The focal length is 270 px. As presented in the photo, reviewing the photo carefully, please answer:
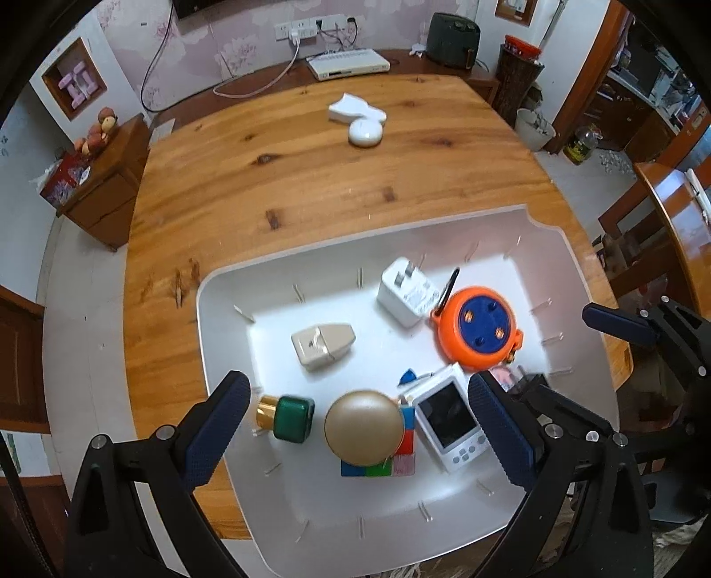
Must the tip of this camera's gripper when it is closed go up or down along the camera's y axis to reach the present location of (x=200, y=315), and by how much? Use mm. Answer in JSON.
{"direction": "up", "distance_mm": 22}

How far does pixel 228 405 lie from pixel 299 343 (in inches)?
3.99

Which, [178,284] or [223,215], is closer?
[178,284]

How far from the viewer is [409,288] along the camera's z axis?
208 millimetres

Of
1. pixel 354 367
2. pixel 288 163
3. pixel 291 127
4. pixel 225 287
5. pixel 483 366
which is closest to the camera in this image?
pixel 225 287

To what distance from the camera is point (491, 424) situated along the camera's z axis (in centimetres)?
8.6

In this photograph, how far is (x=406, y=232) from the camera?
194 millimetres

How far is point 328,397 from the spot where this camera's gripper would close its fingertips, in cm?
11.9

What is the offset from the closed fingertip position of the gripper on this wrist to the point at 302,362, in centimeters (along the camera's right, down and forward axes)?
(-3.8, 1.1, 5.5)

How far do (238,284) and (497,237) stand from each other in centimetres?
24.0

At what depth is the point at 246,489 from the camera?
0.144 metres

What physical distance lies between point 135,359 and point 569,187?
1.924 meters

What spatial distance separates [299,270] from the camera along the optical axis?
20.7 cm

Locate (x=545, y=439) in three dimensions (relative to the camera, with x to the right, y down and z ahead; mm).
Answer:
(59, 44, 61)

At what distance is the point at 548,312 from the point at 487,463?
0.541 ft

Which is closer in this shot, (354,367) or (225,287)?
(225,287)

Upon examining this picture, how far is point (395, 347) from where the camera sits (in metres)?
0.248

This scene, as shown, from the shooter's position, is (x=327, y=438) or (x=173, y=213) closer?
(x=327, y=438)

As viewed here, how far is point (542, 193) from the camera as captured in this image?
1.036 ft

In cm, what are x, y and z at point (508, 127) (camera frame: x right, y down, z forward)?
(27.1, -30.4, 36.5)

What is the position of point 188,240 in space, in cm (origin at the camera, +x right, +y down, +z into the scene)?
(-20.8, -7.0, 28.8)

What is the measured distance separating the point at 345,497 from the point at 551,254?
30.0 centimetres

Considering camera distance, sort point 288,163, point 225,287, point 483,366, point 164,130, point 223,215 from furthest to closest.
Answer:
point 164,130
point 288,163
point 223,215
point 483,366
point 225,287

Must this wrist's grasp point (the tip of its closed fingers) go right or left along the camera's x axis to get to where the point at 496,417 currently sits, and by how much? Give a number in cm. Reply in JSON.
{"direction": "right", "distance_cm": 5.1}

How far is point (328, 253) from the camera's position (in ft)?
0.640

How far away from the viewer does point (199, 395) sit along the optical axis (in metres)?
0.232

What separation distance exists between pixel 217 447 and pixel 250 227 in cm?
26.3
